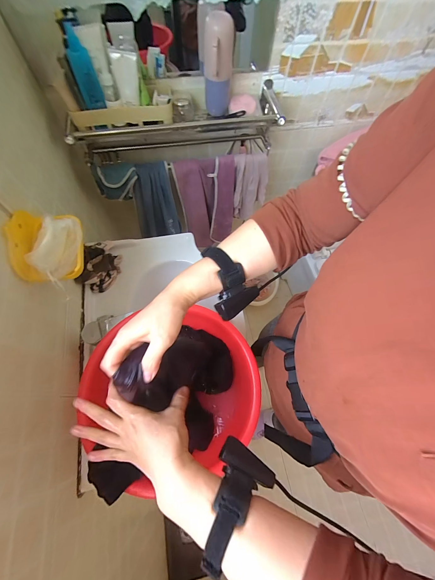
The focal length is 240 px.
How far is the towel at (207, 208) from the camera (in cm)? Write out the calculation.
Edges: (201, 159), (201, 250)
Real span ≈ 34.8 cm
Span in the image = 250 − 159 = 91 px
Depth = focal length × real span / span in the image = 240 × 34.8 / 91 = 91.8 cm
